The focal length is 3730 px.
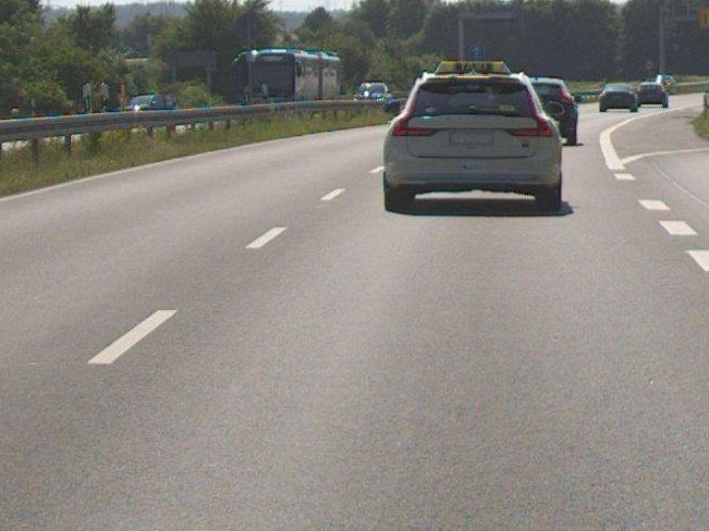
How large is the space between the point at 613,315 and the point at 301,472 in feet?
29.4

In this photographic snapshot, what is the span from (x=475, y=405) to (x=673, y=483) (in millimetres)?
3224

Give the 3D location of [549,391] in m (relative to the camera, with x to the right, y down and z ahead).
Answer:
(0.91, 0.58, 17.43)

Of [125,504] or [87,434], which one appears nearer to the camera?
[125,504]

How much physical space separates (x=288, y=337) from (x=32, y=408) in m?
4.15

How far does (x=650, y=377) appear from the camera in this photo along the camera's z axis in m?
18.1

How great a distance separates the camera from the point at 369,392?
17.3m

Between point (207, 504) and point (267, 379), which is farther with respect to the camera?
point (267, 379)

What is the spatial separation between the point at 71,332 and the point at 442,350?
247cm

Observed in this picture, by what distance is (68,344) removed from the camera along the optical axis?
20209 mm

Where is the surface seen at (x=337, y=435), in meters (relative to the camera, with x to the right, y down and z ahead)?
(-0.07, 0.69, 15.26)

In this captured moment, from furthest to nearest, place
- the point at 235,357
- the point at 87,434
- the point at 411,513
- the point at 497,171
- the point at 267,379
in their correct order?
1. the point at 497,171
2. the point at 235,357
3. the point at 267,379
4. the point at 87,434
5. the point at 411,513

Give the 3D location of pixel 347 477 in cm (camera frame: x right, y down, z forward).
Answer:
(-2, 78, 1393)

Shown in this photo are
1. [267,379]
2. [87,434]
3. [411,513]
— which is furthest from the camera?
[267,379]

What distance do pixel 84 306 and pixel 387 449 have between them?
8679 mm

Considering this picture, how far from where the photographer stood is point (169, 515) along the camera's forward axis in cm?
1260

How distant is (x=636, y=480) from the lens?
13.8 metres

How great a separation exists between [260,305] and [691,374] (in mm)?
5645

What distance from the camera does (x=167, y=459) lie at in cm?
1430

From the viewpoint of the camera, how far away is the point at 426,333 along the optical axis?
69.4ft

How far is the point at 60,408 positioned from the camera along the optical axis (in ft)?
54.0

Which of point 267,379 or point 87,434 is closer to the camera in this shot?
point 87,434

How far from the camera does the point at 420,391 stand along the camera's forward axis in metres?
17.3
